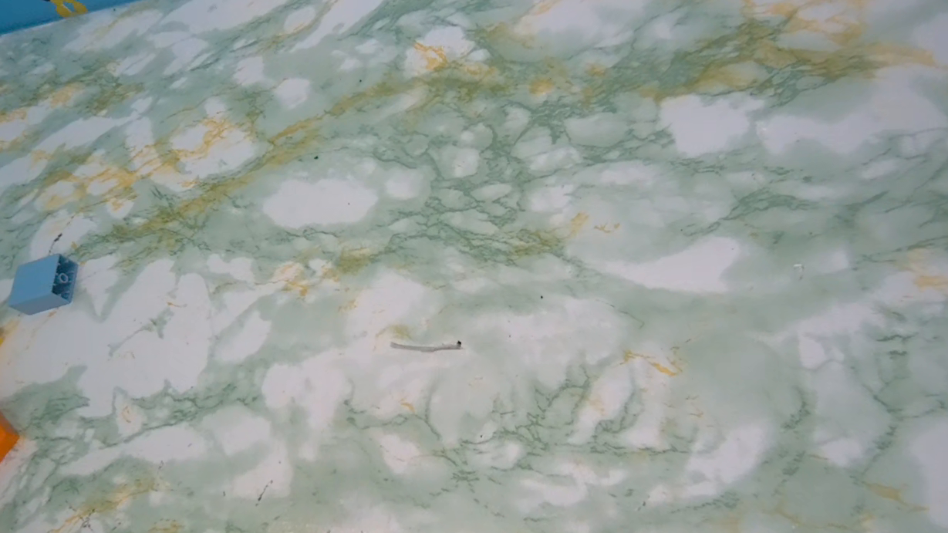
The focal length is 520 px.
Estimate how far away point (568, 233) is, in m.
0.294
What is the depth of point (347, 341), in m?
0.301
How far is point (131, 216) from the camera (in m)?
0.384
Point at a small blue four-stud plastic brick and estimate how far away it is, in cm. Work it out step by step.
Location: (46, 276)
Opposite edges: (36, 313), (52, 255)
Apparent span = √((52 - 36)² + (313 - 255)²) = 60 px
Physical span ≈ 4.0 cm
Depth = focal length · physical span / apparent span = 520 · 4.0 / 60 = 34.7 cm
